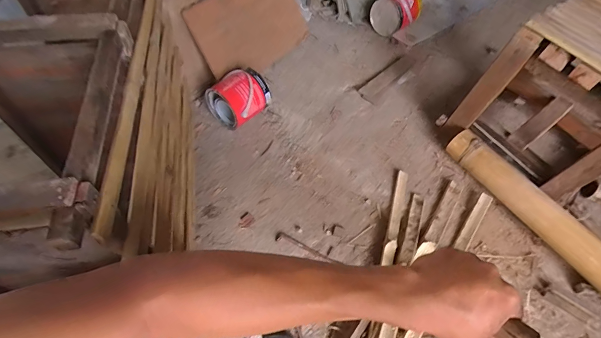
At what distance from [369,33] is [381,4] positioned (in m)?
0.120

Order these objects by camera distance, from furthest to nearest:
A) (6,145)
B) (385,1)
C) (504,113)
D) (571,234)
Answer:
(385,1), (504,113), (6,145), (571,234)

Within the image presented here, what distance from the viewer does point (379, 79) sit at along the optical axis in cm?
128.5

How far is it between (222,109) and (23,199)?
832 mm

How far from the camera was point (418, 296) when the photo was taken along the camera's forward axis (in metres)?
0.294

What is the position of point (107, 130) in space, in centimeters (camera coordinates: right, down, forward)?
(-24.3, -4.8, 41.6)

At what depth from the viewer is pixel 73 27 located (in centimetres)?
50.0

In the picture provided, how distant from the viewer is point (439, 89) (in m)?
1.289

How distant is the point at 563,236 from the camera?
85.0 cm

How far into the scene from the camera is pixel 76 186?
343 mm

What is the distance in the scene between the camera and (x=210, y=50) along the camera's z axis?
113.2 cm

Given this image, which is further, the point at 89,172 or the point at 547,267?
the point at 547,267

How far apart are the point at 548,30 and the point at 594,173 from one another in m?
0.368

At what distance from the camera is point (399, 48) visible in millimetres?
1419

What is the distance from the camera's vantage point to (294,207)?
981mm

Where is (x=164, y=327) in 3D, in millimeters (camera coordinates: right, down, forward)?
(-110, 129, 268)

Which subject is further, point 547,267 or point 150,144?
point 547,267

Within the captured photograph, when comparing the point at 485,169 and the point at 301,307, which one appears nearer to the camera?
the point at 301,307

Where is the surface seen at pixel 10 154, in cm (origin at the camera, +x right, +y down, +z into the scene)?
(-82.5, -4.0, 94.1)

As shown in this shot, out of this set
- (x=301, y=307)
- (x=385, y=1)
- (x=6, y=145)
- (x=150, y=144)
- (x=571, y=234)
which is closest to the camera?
(x=301, y=307)

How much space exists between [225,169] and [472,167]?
759 millimetres

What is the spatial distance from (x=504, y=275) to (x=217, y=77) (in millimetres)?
1077

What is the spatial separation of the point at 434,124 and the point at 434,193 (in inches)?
11.26
